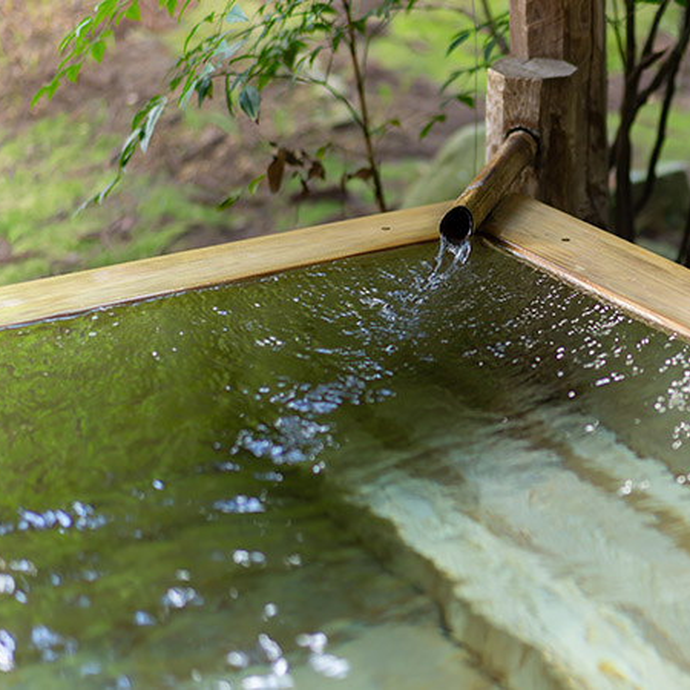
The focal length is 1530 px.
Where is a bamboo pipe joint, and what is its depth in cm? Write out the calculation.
Location: (489, 186)
Edge pixels: (446, 239), (532, 134)
Size in the image = √((532 - 446)² + (239 - 134)²) = 136 px
Real size ≈ 22.0 cm
Distance = focal length · real size / size in the image = 1530 · 22.0 / 136 = 247.5 cm
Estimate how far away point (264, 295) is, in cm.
227.5
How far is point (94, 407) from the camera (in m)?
2.041
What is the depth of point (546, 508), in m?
1.902
